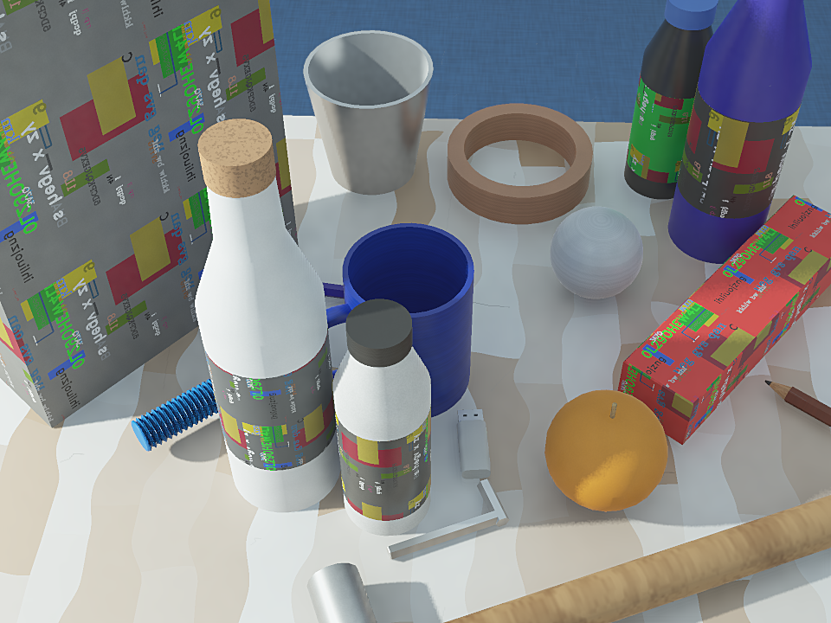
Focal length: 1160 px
Need depth of the bottle near (383, 420) from the camera. Answer in mm. No need to be exact. Answer: Approx. 537 millimetres.
The hex key near (459, 528) is how far from the camera (mm)? No need to be exact. Answer: Approx. 606 millimetres.
Distance of the cup near (370, 132) from camera < 500 millimetres? True or false? Answer: False.
Of the box near (731, 319) and the spot at pixel (421, 397), is the latter farther from the camera? True or false? Answer: False.
